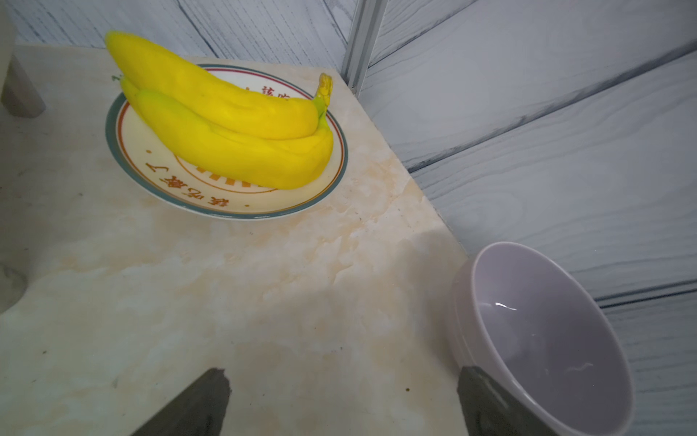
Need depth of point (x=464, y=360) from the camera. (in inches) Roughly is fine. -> roughly 6 inches
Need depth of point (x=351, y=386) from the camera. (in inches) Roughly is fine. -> roughly 6 inches
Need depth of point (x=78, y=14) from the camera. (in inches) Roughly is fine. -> roughly 10 inches
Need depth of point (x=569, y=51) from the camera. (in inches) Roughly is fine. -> roughly 8 inches
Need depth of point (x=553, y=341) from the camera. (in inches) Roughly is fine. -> roughly 7 inches
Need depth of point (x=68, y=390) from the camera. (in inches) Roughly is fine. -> roughly 5 inches
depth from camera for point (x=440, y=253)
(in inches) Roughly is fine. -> roughly 10 inches
